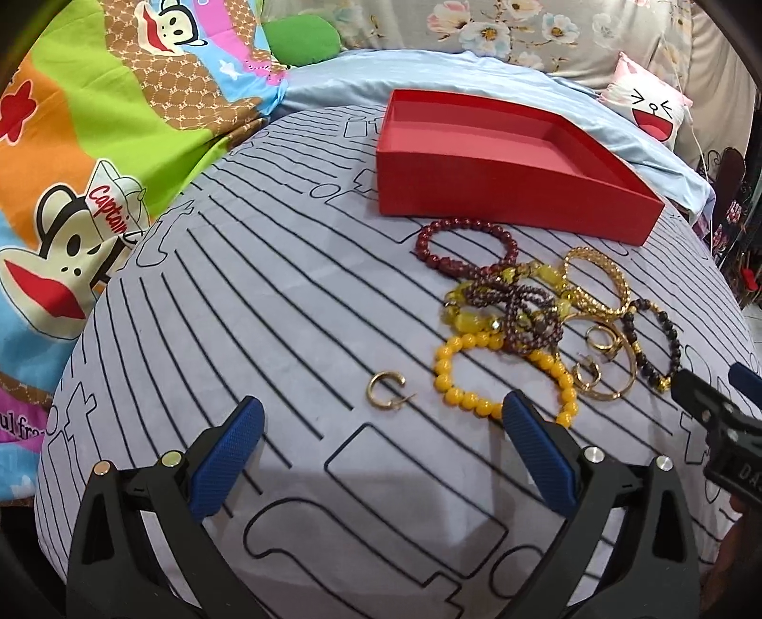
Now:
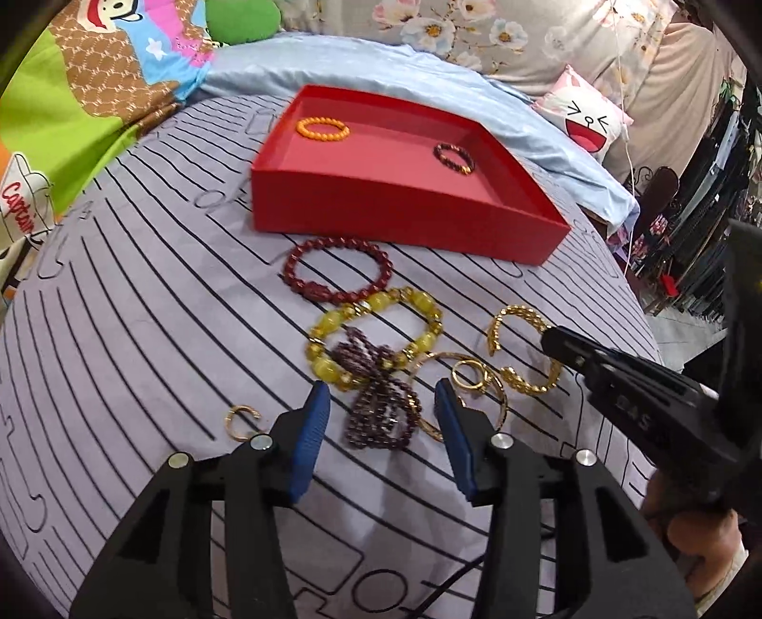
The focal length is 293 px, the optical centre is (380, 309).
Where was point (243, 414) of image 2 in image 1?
[385, 382]
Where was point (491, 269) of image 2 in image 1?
[601, 248]
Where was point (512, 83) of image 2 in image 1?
[575, 78]
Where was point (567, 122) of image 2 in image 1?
[634, 112]
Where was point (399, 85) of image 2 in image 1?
[476, 88]
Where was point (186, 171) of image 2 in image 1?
[293, 169]
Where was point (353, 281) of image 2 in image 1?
[484, 257]
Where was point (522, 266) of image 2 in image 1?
[626, 246]
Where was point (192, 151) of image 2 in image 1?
[294, 153]
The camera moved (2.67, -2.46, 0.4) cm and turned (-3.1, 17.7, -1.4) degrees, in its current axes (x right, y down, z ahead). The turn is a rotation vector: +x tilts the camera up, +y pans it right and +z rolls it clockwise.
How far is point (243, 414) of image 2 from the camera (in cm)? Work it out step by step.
Match in image 1: (385, 382)
Lens distortion: too large to triangulate
Estimated depth ≈ 12.1 cm
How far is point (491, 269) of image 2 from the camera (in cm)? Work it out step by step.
Match in image 1: (601, 248)
Lens distortion: too large to triangulate
Estimated depth ≈ 22.0 cm
